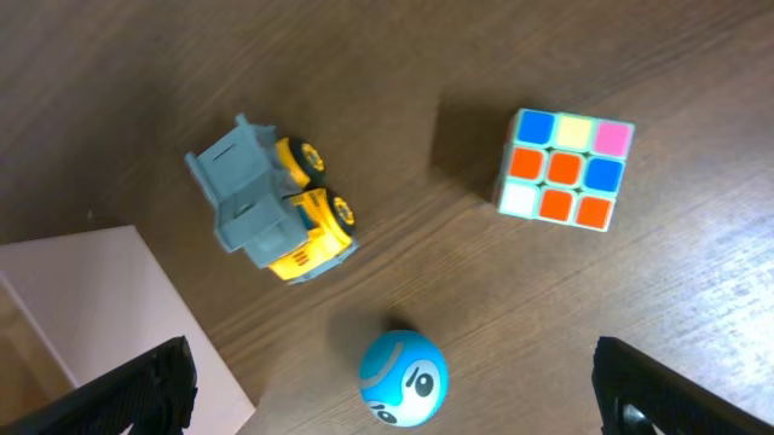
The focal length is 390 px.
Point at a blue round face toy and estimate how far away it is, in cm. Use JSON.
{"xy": [404, 372], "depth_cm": 23.2}
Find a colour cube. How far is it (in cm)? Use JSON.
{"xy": [562, 168], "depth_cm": 20.1}
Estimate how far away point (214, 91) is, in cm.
29.8
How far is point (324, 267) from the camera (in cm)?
26.6
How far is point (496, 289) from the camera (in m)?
0.271
